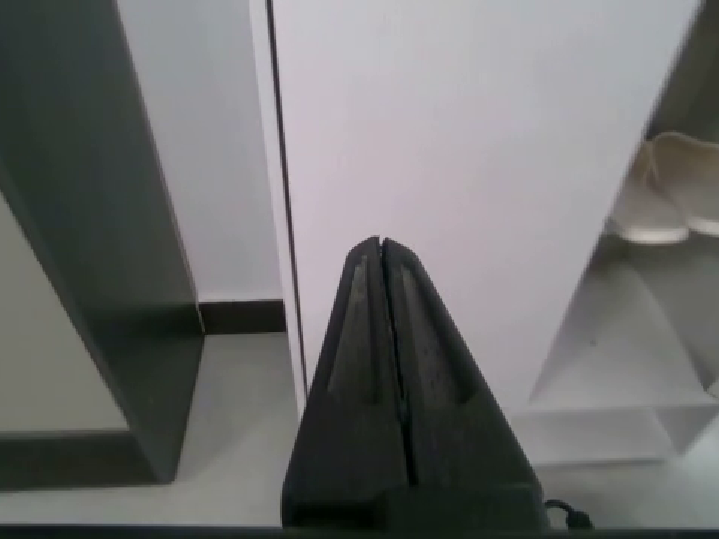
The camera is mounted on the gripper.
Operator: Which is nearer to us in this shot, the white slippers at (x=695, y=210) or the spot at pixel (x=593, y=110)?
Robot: The spot at pixel (x=593, y=110).
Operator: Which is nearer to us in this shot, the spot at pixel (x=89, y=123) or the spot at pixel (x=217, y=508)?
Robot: The spot at pixel (x=89, y=123).
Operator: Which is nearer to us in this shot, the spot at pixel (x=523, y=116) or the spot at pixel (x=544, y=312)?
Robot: The spot at pixel (x=523, y=116).
